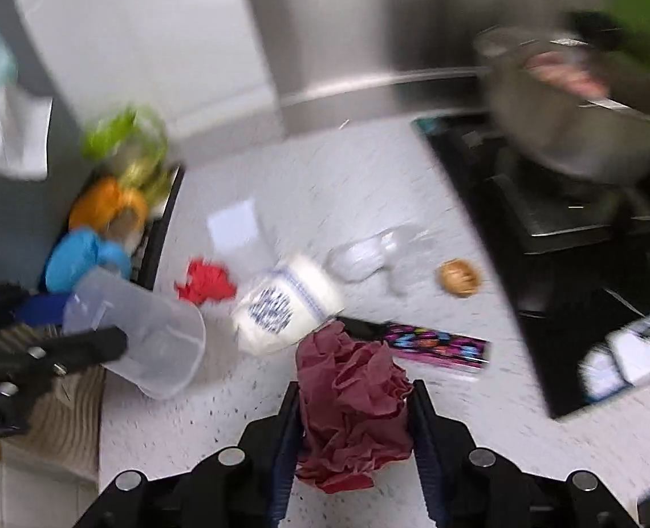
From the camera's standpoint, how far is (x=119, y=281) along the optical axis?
0.541 ft

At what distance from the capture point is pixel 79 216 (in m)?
0.358

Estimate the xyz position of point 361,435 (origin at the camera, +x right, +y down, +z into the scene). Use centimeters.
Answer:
(1.1, 5.5, 10.3)

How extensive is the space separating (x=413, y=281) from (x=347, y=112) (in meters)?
0.308

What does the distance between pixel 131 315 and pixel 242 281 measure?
0.619ft

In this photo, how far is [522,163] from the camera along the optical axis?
1.169 ft

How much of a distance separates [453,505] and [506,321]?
24.0 cm

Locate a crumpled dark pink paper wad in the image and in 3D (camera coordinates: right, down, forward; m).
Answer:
[350,409], at (0.008, 0.047, 0.106)

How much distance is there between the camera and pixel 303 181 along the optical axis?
16.73 inches

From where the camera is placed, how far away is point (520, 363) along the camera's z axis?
0.779 feet

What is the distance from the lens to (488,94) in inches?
11.34

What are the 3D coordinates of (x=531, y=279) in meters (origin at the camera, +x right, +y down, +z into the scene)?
(0.182, 0.010, 0.273)

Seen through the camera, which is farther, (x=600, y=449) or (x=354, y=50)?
(x=354, y=50)

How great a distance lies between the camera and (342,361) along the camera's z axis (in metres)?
0.121

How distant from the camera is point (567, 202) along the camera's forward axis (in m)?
0.309

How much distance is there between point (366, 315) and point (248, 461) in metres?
0.229

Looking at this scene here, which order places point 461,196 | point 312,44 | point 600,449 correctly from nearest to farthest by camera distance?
point 600,449, point 461,196, point 312,44

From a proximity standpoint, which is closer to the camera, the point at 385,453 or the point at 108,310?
the point at 385,453
